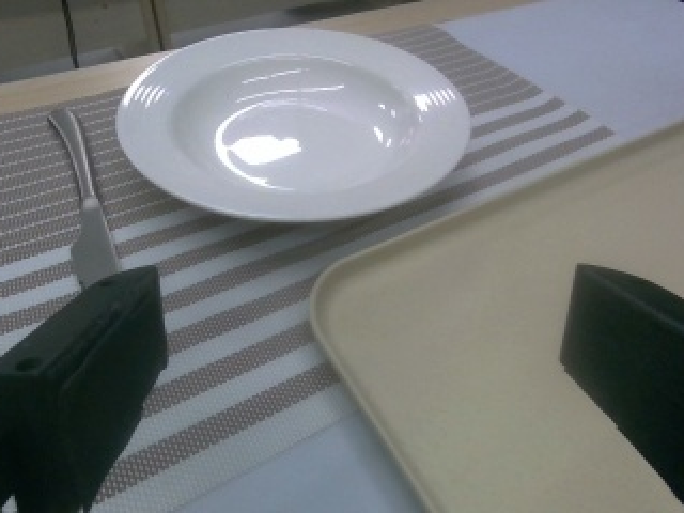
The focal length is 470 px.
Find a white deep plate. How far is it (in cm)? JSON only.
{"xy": [293, 125], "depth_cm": 31.8}
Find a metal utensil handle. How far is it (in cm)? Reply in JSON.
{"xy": [63, 118], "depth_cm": 31.4}
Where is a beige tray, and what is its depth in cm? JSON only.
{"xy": [439, 308], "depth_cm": 22.5}
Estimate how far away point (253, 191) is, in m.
0.247
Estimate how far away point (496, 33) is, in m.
0.438
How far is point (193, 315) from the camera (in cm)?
21.9
